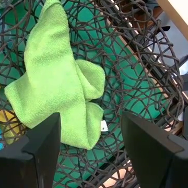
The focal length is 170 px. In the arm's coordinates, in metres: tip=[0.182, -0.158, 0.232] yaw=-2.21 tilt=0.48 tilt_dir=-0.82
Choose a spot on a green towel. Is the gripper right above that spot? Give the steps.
Green towel: pixel (61, 89)
Spot straight below the gripper: (71, 117)
Error right in the image ≈ -0.016 m
Error up in the image ≈ 0.042 m
Image right, in the arm's axes = (cos(yaw), sin(yaw)) = (cos(-2.21), sin(-2.21)) = (-0.597, -0.803)
Image up, in the arm's axes = (-sin(yaw), cos(yaw)) = (0.803, -0.597)
Move = error right × image right + error up × image up = -0.016 × (-0.597, -0.803) + 0.042 × (0.803, -0.597) = (0.043, -0.012) m
Target = tip + move = (0.182, -0.158) + (0.043, -0.012) = (0.225, -0.170) m
Distance to move = √(0.043² + (-0.012)²) = 0.045 m
Lined up (within 0.02 m)? 0.045 ≥ 0.02, so no
